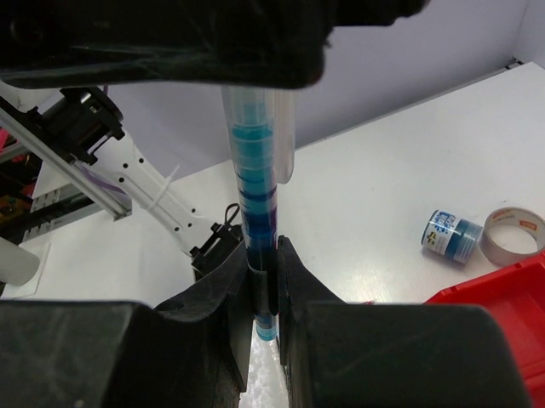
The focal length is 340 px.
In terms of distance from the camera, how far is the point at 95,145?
1.353ft

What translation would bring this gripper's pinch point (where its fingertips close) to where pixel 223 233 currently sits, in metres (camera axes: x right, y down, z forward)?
(-0.081, 0.030, 0.367)

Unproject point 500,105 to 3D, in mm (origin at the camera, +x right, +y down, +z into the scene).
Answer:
(462, -201, 693)

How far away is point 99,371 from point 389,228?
2.004 feet

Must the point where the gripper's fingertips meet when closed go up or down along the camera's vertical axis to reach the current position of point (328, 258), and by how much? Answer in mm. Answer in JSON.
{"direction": "down", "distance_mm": 84}

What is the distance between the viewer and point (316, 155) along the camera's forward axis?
75.4cm

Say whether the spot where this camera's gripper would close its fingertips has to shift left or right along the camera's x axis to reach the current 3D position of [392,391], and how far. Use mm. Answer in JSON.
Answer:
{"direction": "right", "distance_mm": 16}

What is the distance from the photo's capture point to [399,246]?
577 mm

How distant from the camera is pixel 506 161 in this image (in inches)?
24.15

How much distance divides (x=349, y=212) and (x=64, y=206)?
762 millimetres

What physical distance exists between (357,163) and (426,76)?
11.11 inches

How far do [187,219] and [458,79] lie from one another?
723 millimetres

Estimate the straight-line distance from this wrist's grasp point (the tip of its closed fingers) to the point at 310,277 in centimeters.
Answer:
5.6

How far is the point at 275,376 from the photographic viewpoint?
505 millimetres

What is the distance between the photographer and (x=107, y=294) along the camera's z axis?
68.6 cm

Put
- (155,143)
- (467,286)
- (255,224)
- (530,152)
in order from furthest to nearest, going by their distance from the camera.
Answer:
1. (155,143)
2. (530,152)
3. (467,286)
4. (255,224)

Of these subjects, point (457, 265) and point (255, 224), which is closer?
point (255, 224)

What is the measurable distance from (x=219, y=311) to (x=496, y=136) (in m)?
0.744

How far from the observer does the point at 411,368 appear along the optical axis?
0.098 ft

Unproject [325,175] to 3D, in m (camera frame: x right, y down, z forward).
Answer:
(0.097, -0.056, 0.712)

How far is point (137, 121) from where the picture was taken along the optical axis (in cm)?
68.5

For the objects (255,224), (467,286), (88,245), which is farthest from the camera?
(88,245)

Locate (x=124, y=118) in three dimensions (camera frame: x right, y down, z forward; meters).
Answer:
(-0.315, -0.169, 0.674)

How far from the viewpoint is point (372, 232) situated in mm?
606

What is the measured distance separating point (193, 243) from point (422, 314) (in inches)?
19.15

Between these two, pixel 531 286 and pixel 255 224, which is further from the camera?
pixel 531 286

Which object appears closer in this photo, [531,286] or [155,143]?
[531,286]
